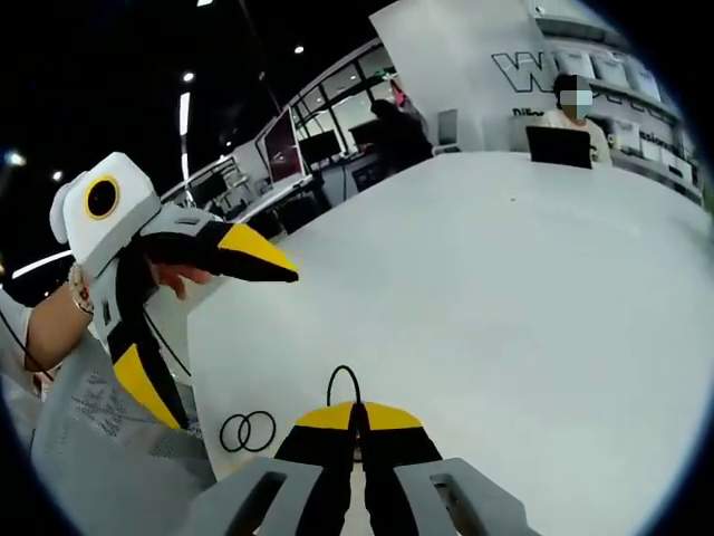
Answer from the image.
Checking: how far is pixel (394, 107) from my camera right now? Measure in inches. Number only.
68.6
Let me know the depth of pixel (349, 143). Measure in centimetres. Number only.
344.8
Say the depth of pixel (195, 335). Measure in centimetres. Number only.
36.6
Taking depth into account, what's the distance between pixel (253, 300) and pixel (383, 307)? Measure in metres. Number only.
0.243
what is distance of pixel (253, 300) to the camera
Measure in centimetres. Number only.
38.0
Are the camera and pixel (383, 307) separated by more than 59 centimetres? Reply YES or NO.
NO.
